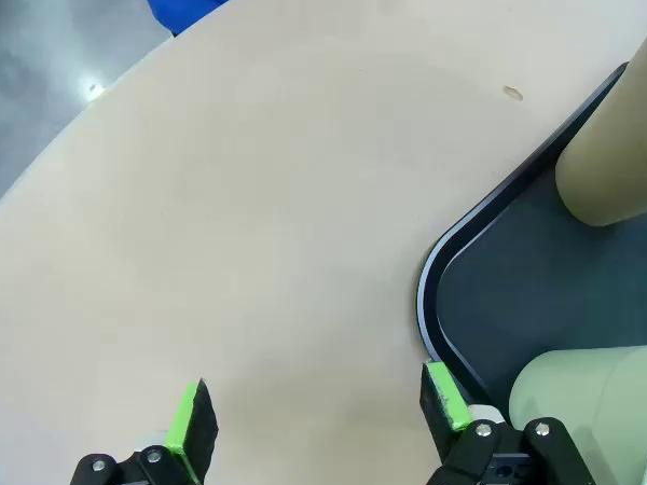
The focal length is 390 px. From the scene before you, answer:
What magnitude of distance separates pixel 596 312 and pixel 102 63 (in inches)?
74.80

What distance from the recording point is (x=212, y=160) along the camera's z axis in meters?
0.27

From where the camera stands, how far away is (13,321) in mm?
264

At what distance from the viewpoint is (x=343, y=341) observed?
9.31 inches

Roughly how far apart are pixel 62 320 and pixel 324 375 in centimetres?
21.1

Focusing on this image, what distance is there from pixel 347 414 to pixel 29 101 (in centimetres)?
205.8

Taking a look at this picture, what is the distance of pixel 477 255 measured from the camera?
235mm

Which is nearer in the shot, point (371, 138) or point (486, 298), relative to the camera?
point (486, 298)

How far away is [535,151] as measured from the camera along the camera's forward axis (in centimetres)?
24.6

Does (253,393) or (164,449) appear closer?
(164,449)

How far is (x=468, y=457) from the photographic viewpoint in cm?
7.8

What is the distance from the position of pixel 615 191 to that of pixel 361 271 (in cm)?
16.3

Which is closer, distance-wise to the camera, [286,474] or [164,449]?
[164,449]

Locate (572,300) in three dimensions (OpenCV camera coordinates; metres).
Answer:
(0.166, 0.038, 0.223)

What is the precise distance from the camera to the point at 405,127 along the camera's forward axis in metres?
0.26

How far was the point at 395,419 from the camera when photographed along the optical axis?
8.80 inches

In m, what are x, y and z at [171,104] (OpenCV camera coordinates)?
(-0.122, -0.111, 0.285)
